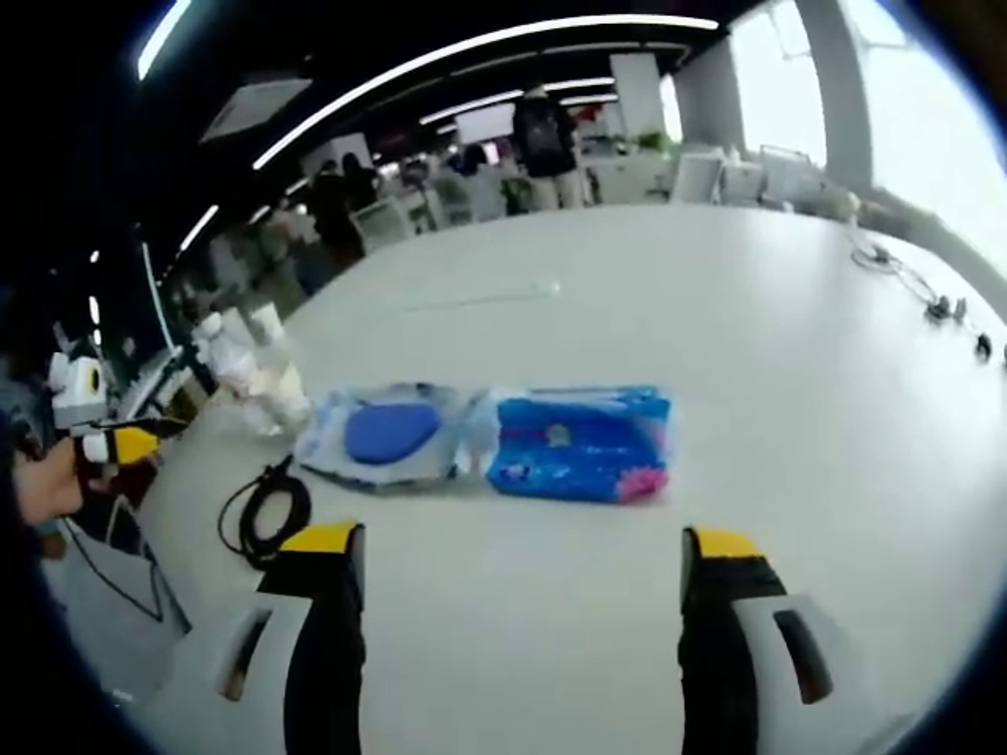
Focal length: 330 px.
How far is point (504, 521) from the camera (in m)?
0.22
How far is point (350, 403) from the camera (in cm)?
33.9
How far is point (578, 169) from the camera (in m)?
2.33
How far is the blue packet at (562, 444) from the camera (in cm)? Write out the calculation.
Physical size ~ 12.4 cm
Edges: (497, 444), (666, 444)
Size in pixels = 666 - 497 = 169 px
Depth = focal length * physical size / size in pixels = 330 * 12.4 / 169 = 24.2 cm
